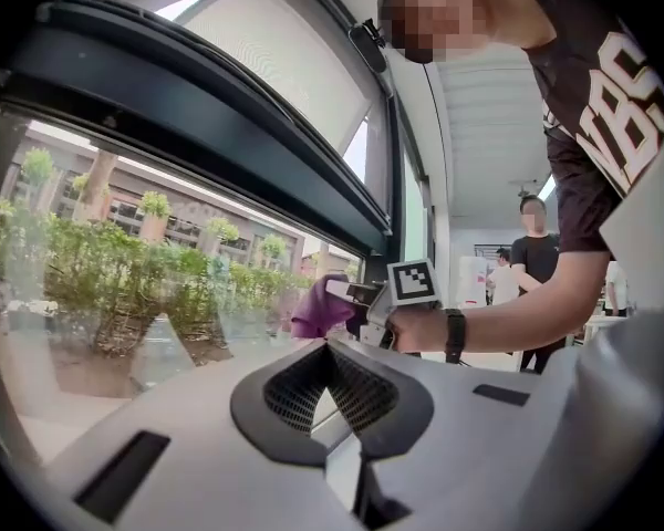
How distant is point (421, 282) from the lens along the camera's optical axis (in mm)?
200

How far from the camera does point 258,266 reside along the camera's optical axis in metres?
0.272

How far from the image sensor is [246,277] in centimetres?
25.7

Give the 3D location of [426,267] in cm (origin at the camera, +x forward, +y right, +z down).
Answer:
(20.7, 12.6, 0.3)

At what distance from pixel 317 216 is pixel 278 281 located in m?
0.143

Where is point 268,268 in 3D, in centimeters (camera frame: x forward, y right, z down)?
(28.8, -11.4, 0.5)

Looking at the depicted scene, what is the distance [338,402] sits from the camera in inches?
3.46

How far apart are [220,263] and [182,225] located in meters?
0.078

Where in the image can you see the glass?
[139, 298]

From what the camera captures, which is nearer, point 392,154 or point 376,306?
point 376,306

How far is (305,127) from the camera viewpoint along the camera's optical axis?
179mm

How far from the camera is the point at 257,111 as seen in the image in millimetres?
134

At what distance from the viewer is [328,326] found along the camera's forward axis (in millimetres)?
289

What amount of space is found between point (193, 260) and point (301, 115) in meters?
0.243

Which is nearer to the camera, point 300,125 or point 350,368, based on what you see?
point 350,368

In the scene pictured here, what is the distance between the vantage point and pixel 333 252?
41.6 centimetres

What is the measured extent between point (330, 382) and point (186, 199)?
0.259 metres

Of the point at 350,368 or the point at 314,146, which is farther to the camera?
the point at 314,146
